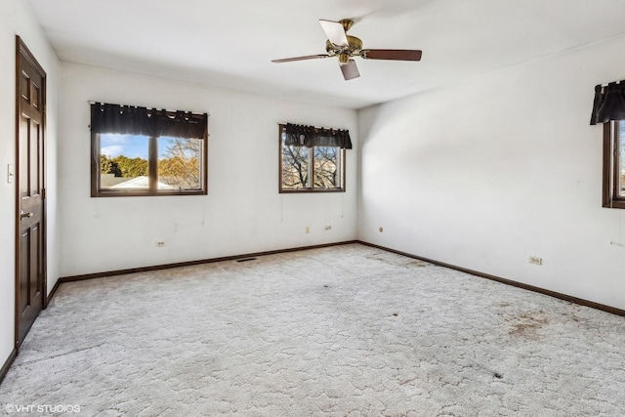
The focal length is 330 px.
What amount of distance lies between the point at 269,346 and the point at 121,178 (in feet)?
10.9

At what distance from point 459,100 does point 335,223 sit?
3055 millimetres

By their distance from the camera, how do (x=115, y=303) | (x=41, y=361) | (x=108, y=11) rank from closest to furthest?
(x=41, y=361), (x=108, y=11), (x=115, y=303)

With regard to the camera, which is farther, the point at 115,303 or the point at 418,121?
the point at 418,121

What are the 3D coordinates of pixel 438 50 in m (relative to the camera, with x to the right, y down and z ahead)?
(1.37, -1.71, 3.59)

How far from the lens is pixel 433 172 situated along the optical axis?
5172 millimetres

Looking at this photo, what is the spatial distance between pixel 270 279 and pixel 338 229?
8.40ft

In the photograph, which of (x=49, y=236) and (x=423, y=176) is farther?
(x=423, y=176)

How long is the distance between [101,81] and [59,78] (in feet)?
1.42

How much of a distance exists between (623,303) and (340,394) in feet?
10.2

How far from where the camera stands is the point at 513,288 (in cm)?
399

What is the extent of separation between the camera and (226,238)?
17.4 feet

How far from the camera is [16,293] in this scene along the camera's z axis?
240 centimetres

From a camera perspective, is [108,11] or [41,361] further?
[108,11]

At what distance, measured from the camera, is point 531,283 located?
13.0 feet

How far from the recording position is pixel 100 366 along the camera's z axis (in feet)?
7.47

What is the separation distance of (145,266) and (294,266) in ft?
6.93

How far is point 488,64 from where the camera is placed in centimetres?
400

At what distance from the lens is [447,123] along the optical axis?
193 inches

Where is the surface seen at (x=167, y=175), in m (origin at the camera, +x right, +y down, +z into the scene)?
(-2.11, -0.48, 4.82)

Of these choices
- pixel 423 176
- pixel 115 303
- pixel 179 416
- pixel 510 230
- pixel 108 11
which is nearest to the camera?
pixel 179 416

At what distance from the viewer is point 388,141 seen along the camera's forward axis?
5.97 metres

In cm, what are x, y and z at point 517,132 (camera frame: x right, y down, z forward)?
(250, -93, 404)
